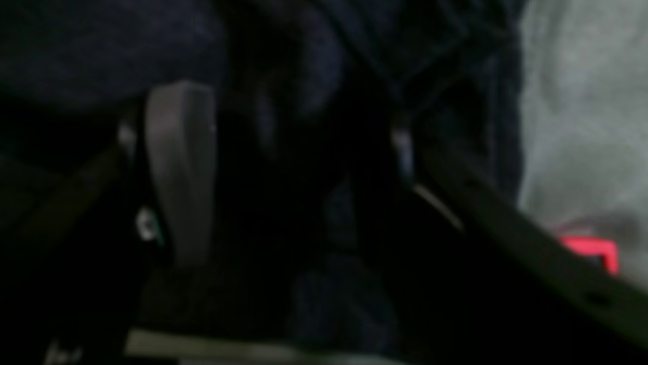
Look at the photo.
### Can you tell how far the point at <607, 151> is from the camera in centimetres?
Somewhere near 14.8 centimeters.

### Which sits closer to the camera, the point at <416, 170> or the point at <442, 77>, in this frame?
The point at <416, 170> is nearer.

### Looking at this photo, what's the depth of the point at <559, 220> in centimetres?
14.7 centimeters or so.

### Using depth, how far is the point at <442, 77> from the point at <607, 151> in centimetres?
approx 7.4 centimeters

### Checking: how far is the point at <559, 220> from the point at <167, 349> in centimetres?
It comes to 12.5 centimeters.

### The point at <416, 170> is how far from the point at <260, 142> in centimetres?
I'd say 4.0 centimeters.

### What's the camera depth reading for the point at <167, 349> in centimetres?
11.5 centimeters or so.

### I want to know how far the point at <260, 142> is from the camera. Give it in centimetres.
10.6 centimeters.

